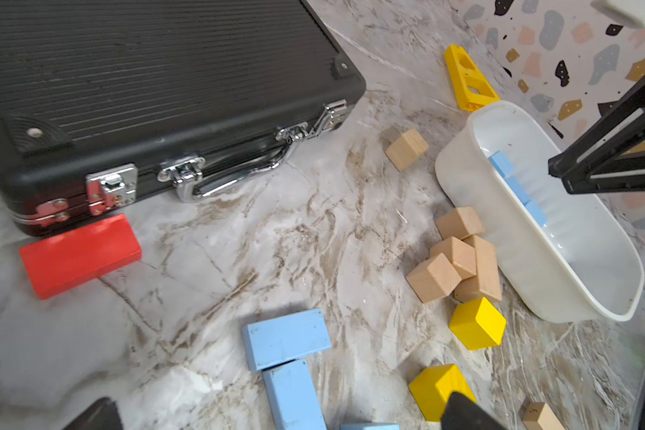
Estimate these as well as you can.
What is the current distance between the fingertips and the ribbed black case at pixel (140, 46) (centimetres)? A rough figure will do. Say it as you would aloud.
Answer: twenty-three centimetres
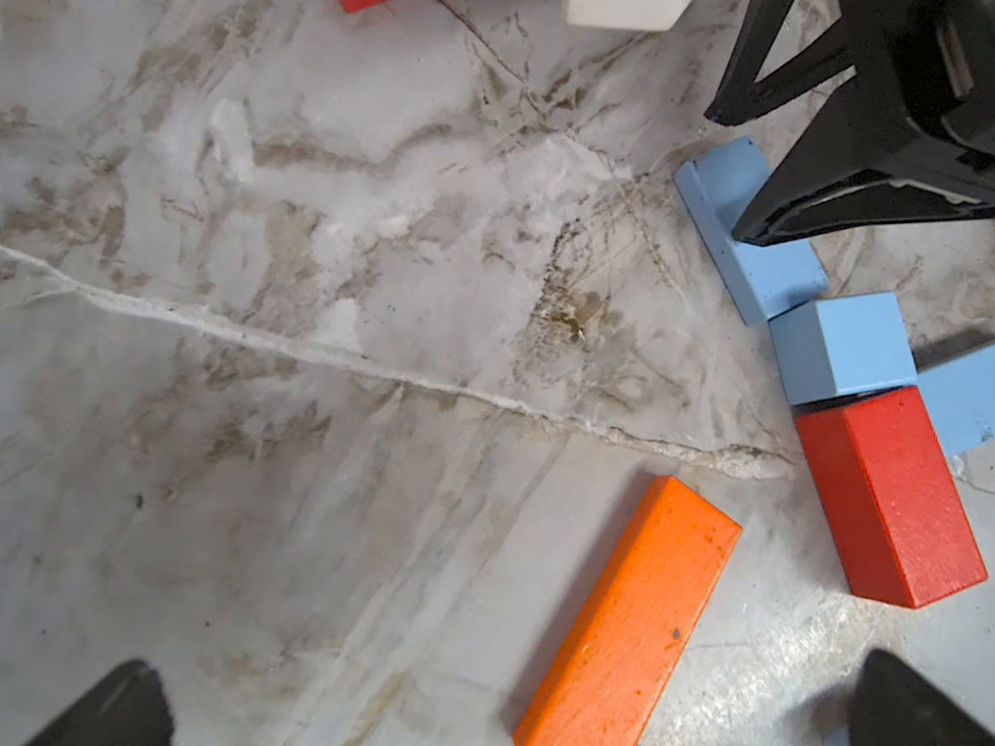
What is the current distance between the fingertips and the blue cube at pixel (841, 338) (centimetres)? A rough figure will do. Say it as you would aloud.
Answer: seventeen centimetres
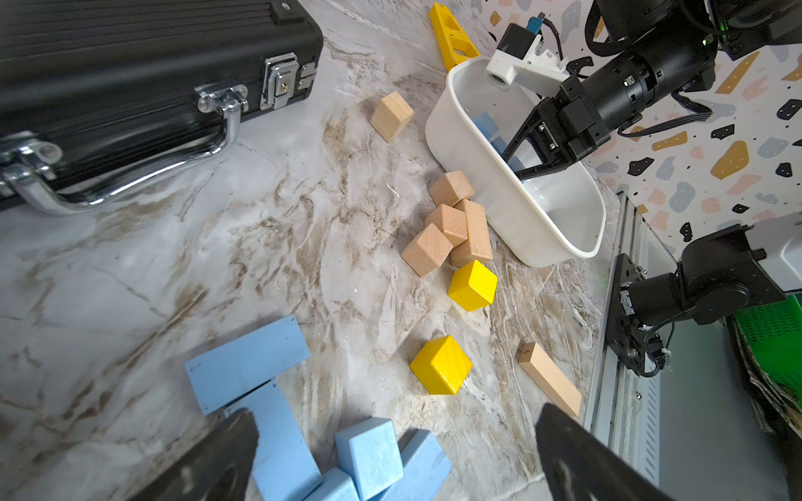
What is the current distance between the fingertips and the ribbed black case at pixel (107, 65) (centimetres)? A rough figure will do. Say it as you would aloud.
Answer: twenty centimetres
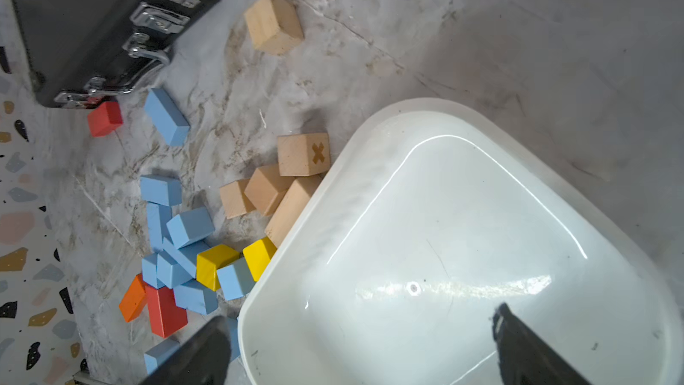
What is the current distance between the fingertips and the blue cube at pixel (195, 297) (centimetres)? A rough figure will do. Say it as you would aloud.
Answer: thirty-two centimetres
